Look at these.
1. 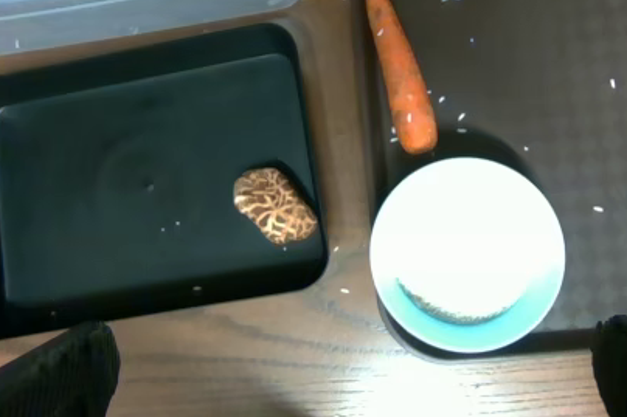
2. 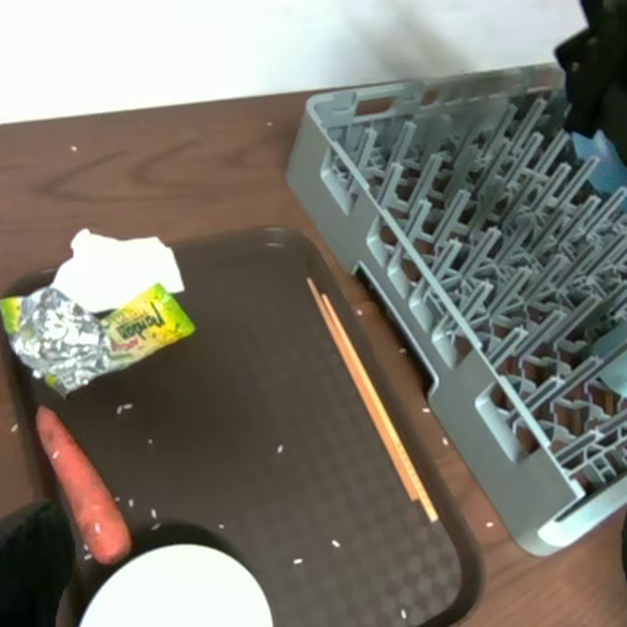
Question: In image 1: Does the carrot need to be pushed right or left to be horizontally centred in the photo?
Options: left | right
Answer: left

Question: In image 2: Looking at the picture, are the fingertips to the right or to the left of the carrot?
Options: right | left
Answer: right

